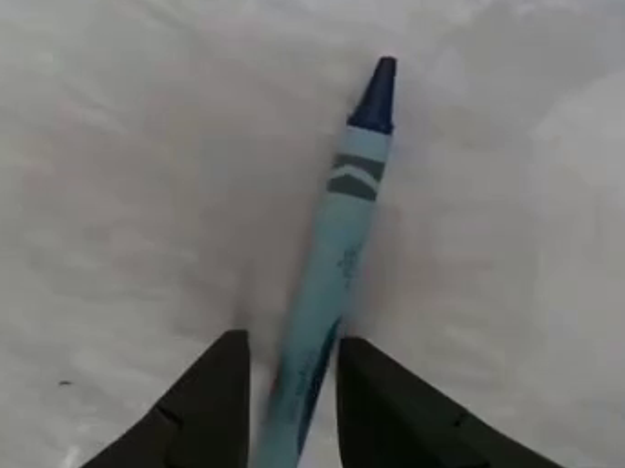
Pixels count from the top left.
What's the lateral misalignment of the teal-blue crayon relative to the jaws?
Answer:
4 millimeters to the right.
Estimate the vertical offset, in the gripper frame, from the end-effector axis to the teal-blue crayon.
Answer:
20 millimeters up.
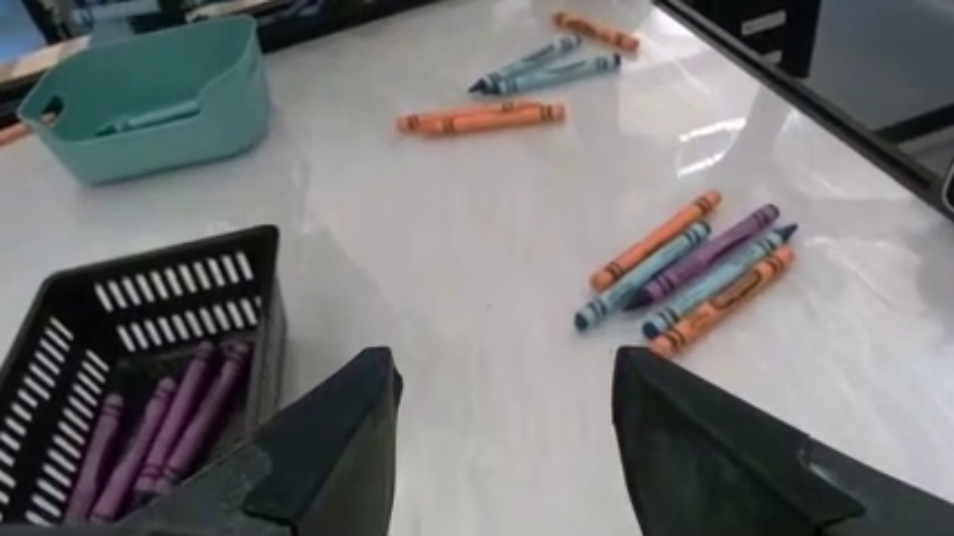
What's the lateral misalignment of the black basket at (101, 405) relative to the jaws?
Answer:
165 millimeters to the left.
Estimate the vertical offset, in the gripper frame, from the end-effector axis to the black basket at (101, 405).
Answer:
122 millimeters down.
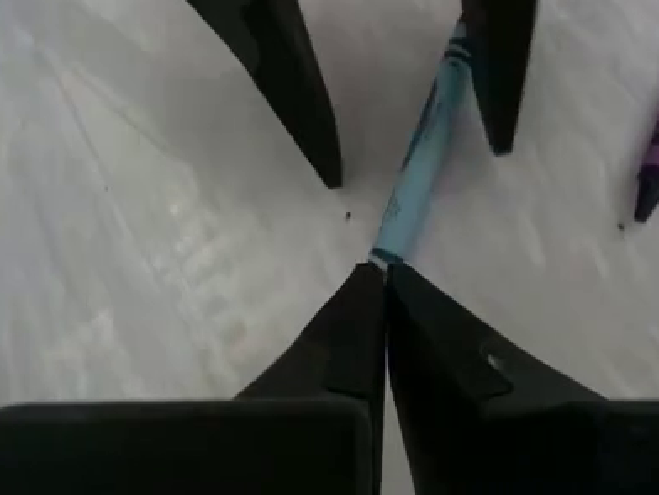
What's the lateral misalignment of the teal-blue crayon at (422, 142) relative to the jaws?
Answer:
14 millimeters to the right.
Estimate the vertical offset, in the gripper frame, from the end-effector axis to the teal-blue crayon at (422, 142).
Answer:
19 millimeters up.
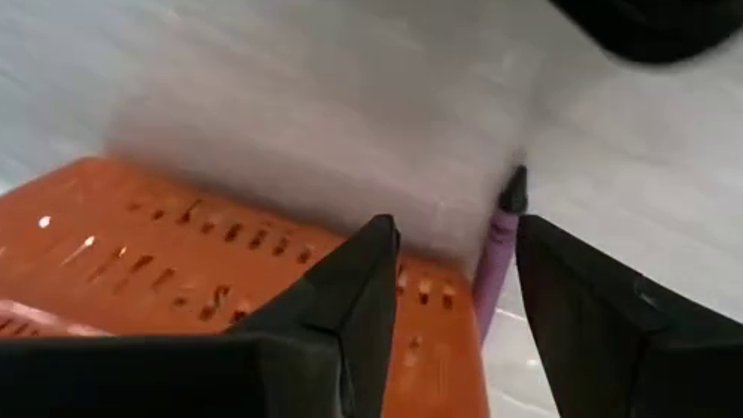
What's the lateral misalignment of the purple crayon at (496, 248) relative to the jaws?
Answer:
13 millimeters to the right.
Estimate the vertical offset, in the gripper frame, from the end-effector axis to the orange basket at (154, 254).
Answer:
16 millimeters down.
